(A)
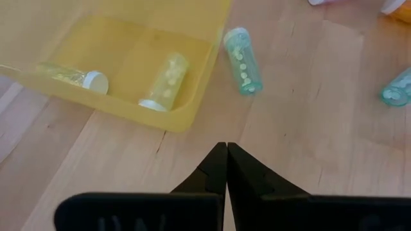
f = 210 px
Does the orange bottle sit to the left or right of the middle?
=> right
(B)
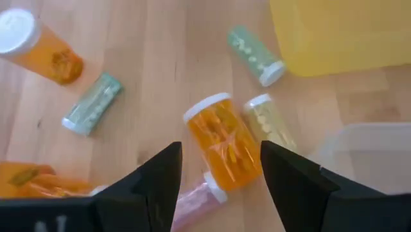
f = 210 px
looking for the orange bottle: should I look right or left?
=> left
